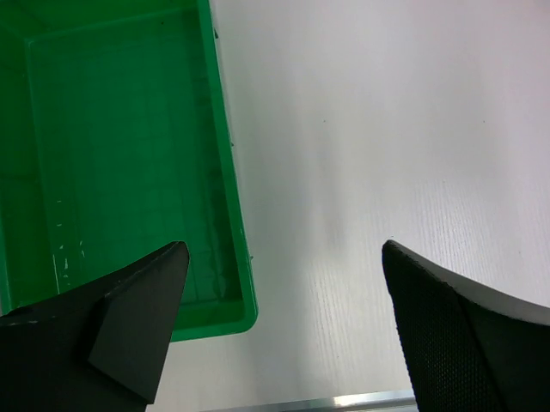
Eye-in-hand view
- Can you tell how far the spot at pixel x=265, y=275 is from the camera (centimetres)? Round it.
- Roughly 37 centimetres from the viewpoint.
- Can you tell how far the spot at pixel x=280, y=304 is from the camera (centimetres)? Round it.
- Roughly 37 centimetres from the viewpoint.
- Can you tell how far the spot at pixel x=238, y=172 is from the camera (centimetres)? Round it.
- Roughly 38 centimetres from the viewpoint.
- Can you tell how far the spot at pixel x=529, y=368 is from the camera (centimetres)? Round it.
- Roughly 6 centimetres from the viewpoint.
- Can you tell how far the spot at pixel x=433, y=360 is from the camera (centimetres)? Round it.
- Roughly 10 centimetres from the viewpoint.
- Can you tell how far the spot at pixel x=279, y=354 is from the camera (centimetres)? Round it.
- Roughly 37 centimetres from the viewpoint.
